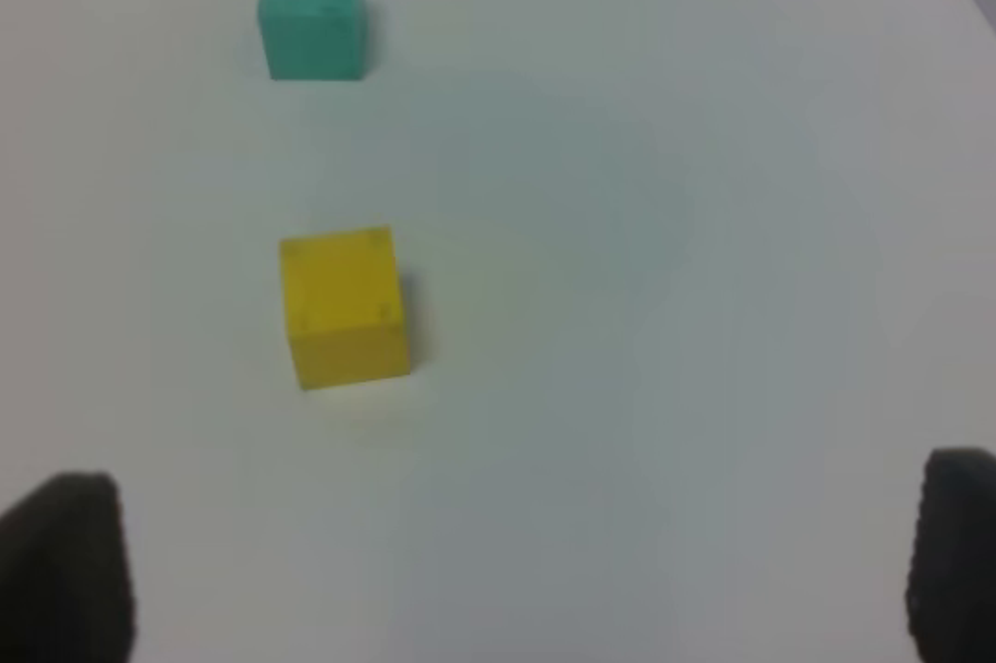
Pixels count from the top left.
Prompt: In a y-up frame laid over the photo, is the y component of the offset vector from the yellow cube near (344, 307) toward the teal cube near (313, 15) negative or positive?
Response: Positive.

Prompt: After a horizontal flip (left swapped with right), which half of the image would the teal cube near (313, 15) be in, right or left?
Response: Right.

